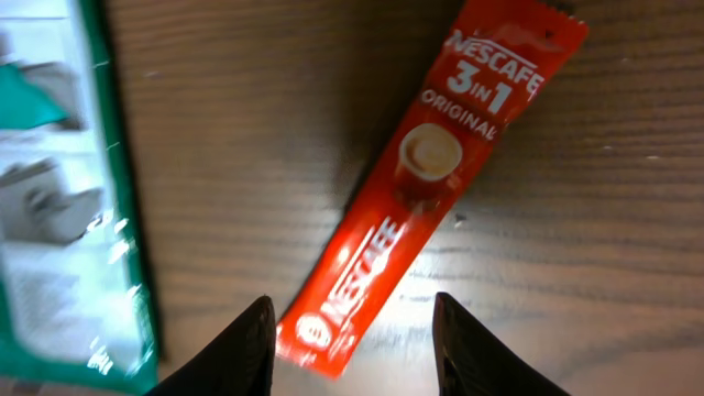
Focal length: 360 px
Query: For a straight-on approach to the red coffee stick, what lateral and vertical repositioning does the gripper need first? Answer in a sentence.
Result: Aiming the tool tip at the red coffee stick without moving forward requires 46 millimeters right and 70 millimeters up.
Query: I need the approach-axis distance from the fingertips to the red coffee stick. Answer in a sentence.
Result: Only counting the approach direction, the red coffee stick is forward of the fingertip plane by 36 millimeters.
